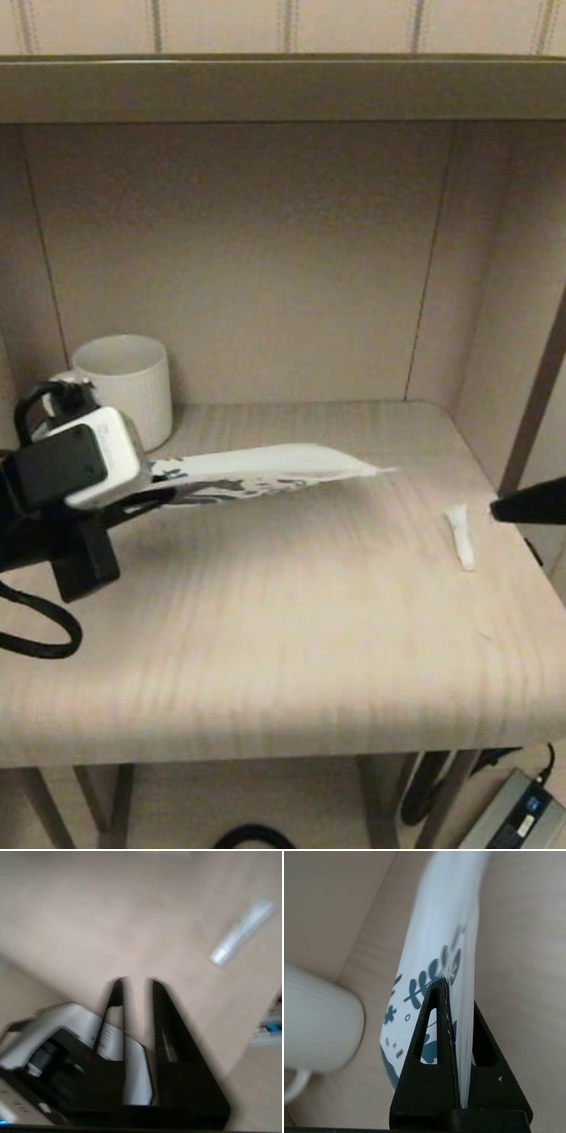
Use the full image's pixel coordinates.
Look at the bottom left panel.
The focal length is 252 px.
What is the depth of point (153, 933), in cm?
25.0
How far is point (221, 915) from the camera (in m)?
0.236
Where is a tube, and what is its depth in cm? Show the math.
Location: (242, 931)
Opposite edges: (215, 963), (269, 900)
Size in pixels = √((269 − 215)² + (963 − 900)²) = 83 px
Actual size ≈ 7.6 cm
Depth = focal length × actual size / size in pixels = 252 × 7.6 / 83 = 23.1 cm
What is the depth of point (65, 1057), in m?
0.800
